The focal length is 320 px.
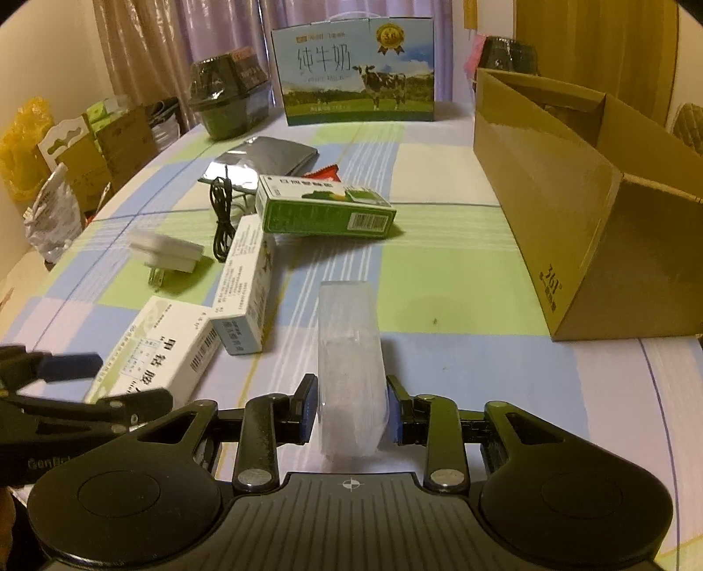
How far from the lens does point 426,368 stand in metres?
0.204

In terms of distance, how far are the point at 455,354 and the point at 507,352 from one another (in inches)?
1.47

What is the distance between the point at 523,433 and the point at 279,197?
0.746ft

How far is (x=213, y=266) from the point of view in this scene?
298mm

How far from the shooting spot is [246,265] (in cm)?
23.0

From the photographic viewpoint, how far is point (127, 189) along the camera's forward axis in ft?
1.590

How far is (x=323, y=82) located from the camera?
48.8 cm

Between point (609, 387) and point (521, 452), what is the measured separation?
18.2 cm

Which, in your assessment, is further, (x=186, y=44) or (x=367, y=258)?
(x=186, y=44)

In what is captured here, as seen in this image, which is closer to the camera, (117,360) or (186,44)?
(117,360)

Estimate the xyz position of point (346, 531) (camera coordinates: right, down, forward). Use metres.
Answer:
(-0.001, 0.037, 0.044)

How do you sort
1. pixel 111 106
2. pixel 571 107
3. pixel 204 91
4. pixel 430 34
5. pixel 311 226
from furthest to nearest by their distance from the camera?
1. pixel 111 106
2. pixel 204 91
3. pixel 430 34
4. pixel 571 107
5. pixel 311 226

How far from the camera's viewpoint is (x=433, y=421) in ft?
0.270

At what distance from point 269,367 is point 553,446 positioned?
0.609 feet

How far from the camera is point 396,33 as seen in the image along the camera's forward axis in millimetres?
401

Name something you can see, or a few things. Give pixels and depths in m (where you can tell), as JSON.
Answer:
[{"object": "bench", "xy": [461, 272], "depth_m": 0.262}, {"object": "open cardboard box", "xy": [592, 210], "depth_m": 0.141}, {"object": "clear plastic case", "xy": [350, 352]}]

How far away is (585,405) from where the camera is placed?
0.168 meters

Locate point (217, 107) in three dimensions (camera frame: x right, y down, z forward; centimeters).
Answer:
(-24.3, -35.9, 49.0)
